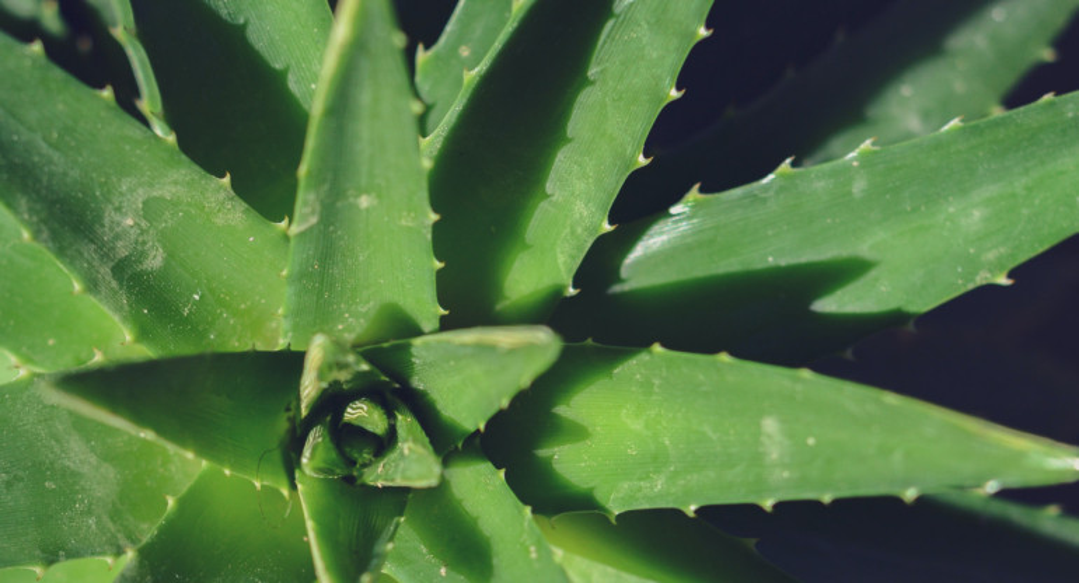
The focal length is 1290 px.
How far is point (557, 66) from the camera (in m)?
0.420
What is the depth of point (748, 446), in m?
0.393
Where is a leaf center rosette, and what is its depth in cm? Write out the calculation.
Position in the image: (359, 423)
Endpoints: (304, 362), (415, 487)
Apparent span = √((415 - 304)² + (487 - 362)²) = 167 px
True span ≈ 5.1 cm
Distance from the camera = focal length · true span / apparent span = 1290 · 5.1 / 167 = 39.4 cm
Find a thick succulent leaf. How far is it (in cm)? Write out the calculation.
Position in the image: (199, 405)
Endpoints: (42, 380), (292, 419)
Apparent span = √((292 - 42)² + (419 - 380)²) = 253 px
True span ≈ 7.3 cm
Distance from the camera = focal length · true span / apparent span = 1290 · 7.3 / 253 = 37.2 cm
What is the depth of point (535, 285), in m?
0.433
